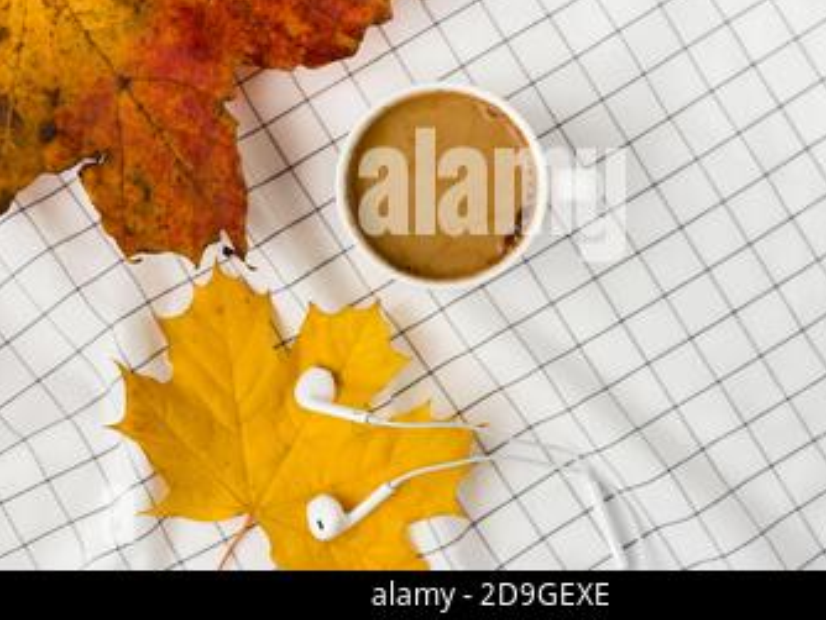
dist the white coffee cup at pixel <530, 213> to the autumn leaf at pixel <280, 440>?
13.2 cm.

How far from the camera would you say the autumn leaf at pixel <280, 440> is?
72.3 cm.

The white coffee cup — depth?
69.9 cm.

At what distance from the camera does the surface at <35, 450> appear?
74.4 cm.

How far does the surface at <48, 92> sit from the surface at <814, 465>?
32.5 cm.

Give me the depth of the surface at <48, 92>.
69.9 cm.

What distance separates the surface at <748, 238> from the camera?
72.4 cm.

